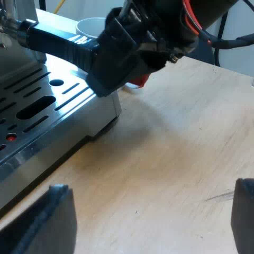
1. Which one is closer to the lens, the espresso machine at <2, 174> or the white mug at <91, 23>, in this image?
espresso machine
2. Which one is closer to the lens, the point at <248, 204> or the bare wooden table at <198, 137>, in this image?
point at <248, 204>
3. Which one is closer to the lens, the point at <142, 119> or the point at <169, 233>, in this image?
point at <169, 233>
4. Which one is closer to the lens, the point at <122, 18> or the point at <2, 185>, in this image?
point at <122, 18>
5. Which one is closer to the lens, the point at <239, 56> or the point at <28, 183>, in this image?
point at <28, 183>
6. From the espresso machine at <2, 174>, how far is the white mug at <91, 23>, in inches? No need to be exact.
12
7. Distance of the bare wooden table at <198, 137> relative to the point at <248, 204>, in inches? No need to be exact.
14
